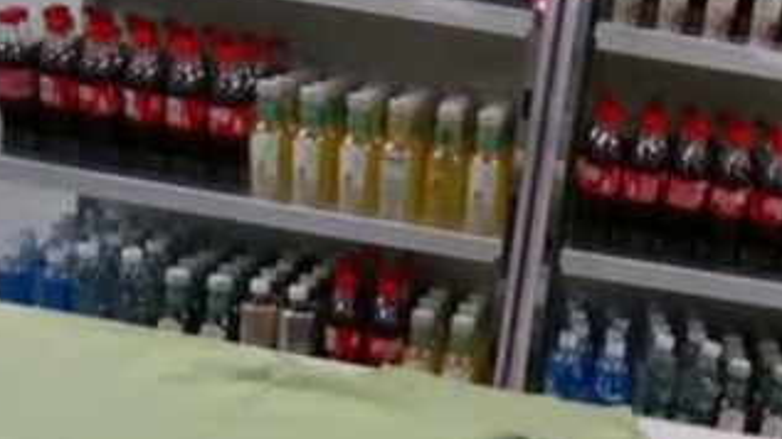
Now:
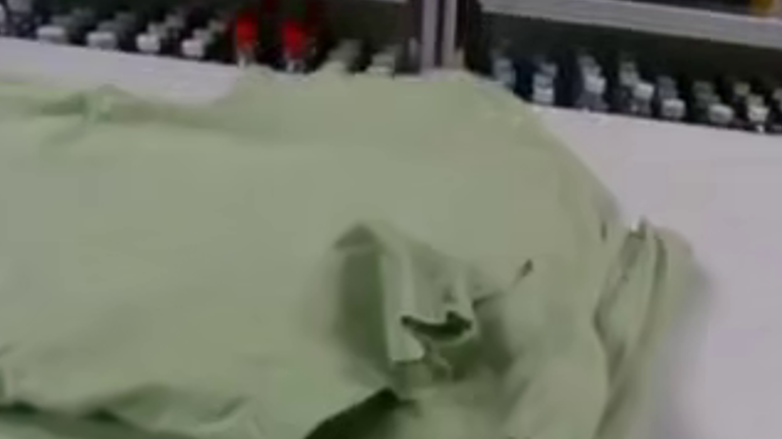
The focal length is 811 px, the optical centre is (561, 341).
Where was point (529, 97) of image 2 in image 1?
[601, 350]
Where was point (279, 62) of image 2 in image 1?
[373, 307]
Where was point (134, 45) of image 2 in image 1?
[248, 288]
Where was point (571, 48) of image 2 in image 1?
[643, 303]
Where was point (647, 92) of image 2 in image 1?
[714, 351]
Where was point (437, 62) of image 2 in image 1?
[516, 316]
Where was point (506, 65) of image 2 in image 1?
[582, 317]
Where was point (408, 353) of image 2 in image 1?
out of view
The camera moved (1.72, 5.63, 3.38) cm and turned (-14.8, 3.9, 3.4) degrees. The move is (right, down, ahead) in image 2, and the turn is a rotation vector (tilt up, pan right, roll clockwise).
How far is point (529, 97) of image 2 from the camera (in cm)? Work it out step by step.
In image 1: (601, 350)
Lens distortion: small
Corrected for the turn = (601, 350) rotated by (14.8, -3.9, -3.4) degrees = (540, 136)
Disparity in y = 136 - 97 = 39 px
Pixels from centre = 136 - 341 = -205 px
Depth = (focal length * move down - pixels from centre * move ahead) / disparity = (811 * 5.63 - (-205) * 3.38) / 39 = (4565.93 - (-692.9)) / 39 = 5258.83 / 39 = 134.8 cm
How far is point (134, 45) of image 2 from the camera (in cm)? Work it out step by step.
In image 1: (248, 288)
Lens distortion: small
Corrected for the turn = (248, 288) rotated by (14.8, -3.9, -3.4) degrees = (155, 87)
Disparity in y = 87 - 45 = 42 px
Pixels from centre = 87 - 341 = -254 px
Depth = (focal length * move down - pixels from centre * move ahead) / disparity = (811 * 5.63 - (-254) * 3.38) / 42 = (4565.93 - (-858.52)) / 42 = 5424.45 / 42 = 129.2 cm
